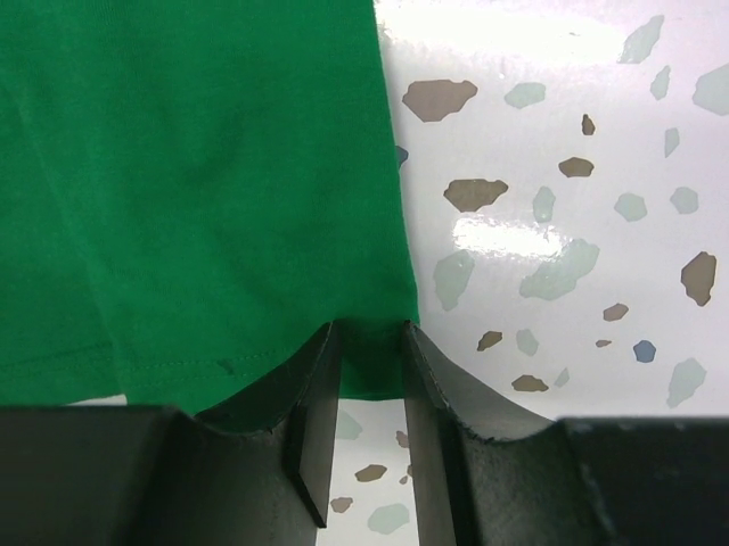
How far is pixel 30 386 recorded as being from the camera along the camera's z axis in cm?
16.4

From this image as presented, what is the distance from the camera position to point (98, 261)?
0.145 meters

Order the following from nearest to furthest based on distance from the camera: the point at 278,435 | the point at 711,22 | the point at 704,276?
1. the point at 278,435
2. the point at 711,22
3. the point at 704,276

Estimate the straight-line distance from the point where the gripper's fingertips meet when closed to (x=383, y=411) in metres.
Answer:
0.042

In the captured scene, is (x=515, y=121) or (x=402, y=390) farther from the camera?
(x=402, y=390)

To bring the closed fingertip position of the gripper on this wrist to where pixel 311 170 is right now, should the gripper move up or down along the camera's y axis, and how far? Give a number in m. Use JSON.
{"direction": "up", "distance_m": 0.051}

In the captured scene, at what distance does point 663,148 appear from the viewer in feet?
0.436

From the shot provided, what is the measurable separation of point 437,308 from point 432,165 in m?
0.049

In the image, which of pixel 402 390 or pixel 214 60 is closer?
pixel 214 60

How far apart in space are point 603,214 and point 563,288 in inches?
1.07

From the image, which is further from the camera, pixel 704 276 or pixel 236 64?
pixel 704 276

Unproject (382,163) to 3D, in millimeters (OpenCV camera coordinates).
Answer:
(3, -35, 134)

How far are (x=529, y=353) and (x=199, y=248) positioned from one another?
11.9 centimetres

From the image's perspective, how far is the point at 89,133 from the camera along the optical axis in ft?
0.432

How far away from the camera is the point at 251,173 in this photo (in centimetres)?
13.6

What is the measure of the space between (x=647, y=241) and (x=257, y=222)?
12.5 cm

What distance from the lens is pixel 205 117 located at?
0.130m

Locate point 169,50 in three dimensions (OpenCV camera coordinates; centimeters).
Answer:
(-5.7, -6.4, 12.4)

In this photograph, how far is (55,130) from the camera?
0.434 feet

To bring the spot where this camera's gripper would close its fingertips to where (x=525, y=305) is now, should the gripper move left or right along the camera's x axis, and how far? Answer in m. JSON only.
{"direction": "right", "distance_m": 0.054}

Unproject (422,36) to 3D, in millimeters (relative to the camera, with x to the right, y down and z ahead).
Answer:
(14, -68, 124)

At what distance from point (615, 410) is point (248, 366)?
0.138 metres

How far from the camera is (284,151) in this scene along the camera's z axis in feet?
0.440

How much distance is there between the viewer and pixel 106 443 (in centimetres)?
3.2

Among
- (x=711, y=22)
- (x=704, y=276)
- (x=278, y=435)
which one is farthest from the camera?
(x=704, y=276)

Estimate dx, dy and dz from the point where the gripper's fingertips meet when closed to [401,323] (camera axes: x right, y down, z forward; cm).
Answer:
(1.1, -0.3, 0.5)

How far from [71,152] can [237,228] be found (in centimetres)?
5.4
